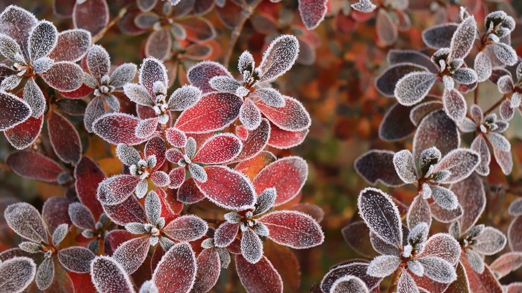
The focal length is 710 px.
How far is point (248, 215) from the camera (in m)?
0.31
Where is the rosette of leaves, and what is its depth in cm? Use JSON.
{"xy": [46, 243], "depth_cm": 33.4}
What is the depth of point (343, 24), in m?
0.44
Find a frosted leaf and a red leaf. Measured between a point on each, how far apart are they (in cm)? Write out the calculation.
Frosted leaf: pixel (381, 215), depth ≈ 31.1 cm
Red leaf: pixel (210, 113), depth ≈ 32.2 cm
Offset across the image ≈ 8.8 cm
Depth offset = 32.2 − 31.1 = 1.1 cm
Straight-line distance = √(offset across the image² + depth offset²) = √(8.8² + 1.1²) = 8.9 cm
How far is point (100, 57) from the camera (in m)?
0.34
